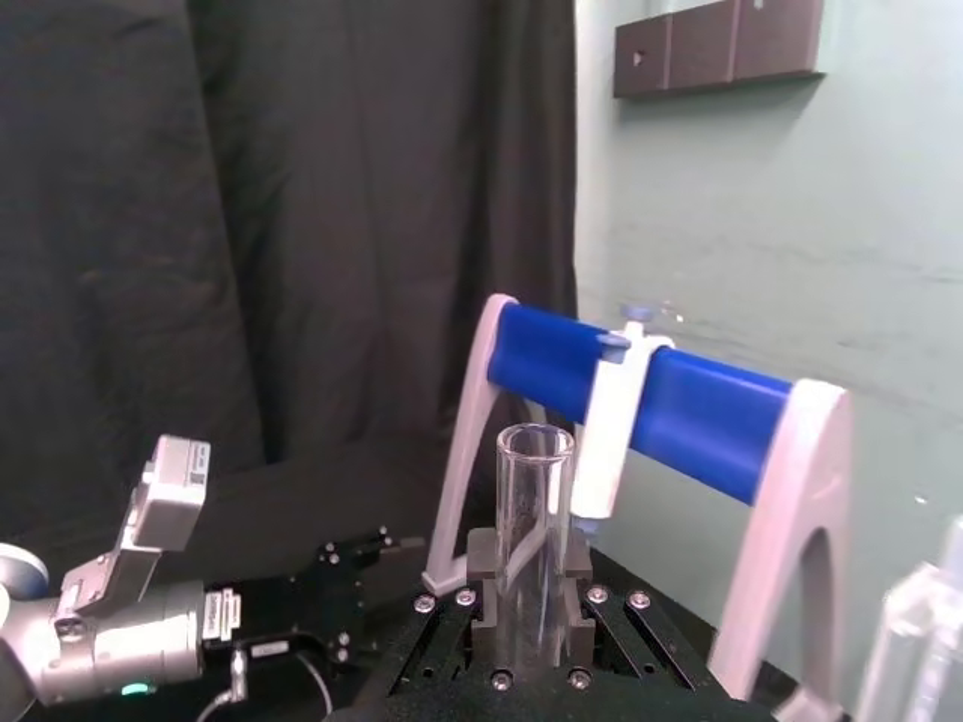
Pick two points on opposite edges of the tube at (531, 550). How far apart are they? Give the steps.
Physical size: about 1.6 cm
Endpoints: (498, 549), (564, 551)
Size in pixels = sqrt((564 - 498)^2 + (551 - 549)^2) = 66 px
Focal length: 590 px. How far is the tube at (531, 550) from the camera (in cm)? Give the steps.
Depth = focal length * physical size / size in pixels = 590 * 1.6 / 66 = 14.3 cm
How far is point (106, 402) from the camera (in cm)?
66.8
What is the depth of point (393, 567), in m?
0.594
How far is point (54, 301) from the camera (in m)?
0.613
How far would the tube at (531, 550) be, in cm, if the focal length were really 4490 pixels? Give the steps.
Depth = focal length * physical size / size in pixels = 4490 * 1.6 / 66 = 108.8 cm
